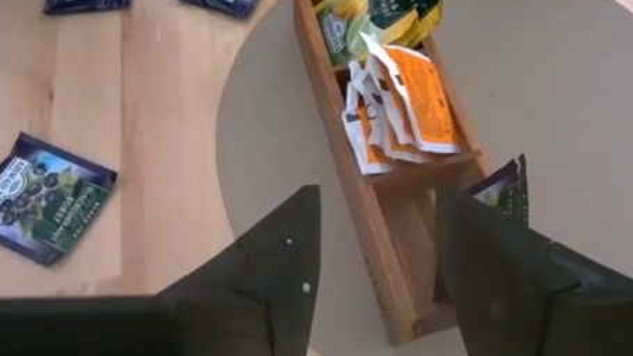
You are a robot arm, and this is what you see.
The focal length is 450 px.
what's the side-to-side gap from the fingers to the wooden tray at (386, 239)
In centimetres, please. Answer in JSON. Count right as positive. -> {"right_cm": 1.2}
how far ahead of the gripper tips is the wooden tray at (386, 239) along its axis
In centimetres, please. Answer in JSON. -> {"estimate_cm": 10.2}
